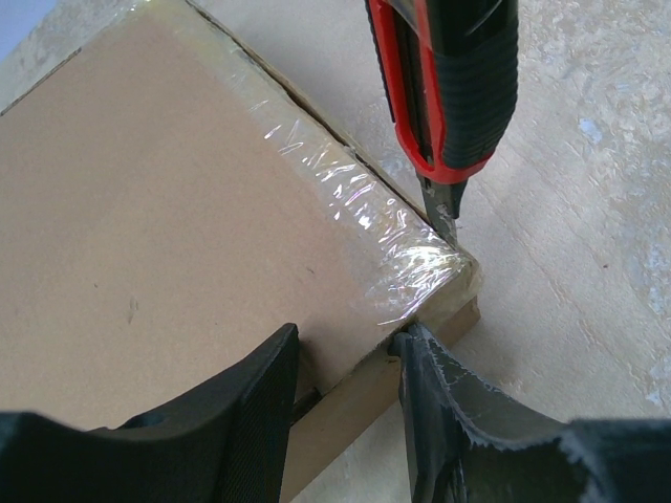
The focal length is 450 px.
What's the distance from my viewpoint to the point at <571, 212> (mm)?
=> Around 195 mm
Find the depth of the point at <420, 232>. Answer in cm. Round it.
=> Around 15 cm
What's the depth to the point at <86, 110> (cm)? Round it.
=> Around 24 cm
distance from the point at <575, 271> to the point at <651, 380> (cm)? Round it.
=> Around 5 cm
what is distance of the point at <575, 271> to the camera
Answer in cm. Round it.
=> Around 18 cm
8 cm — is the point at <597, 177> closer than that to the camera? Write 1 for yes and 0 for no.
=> 0
